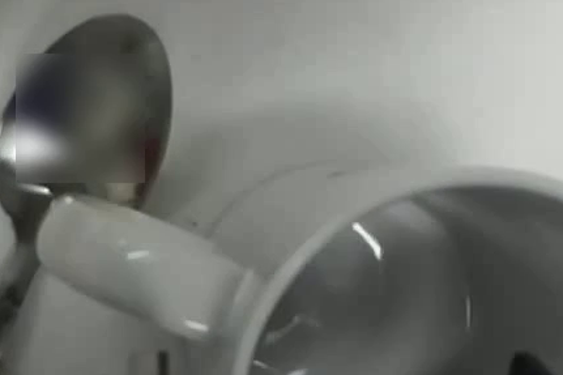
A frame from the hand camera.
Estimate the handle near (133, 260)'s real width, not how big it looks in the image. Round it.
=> 2 cm
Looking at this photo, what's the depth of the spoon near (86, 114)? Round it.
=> 23 cm
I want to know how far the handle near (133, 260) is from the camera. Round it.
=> 18 cm
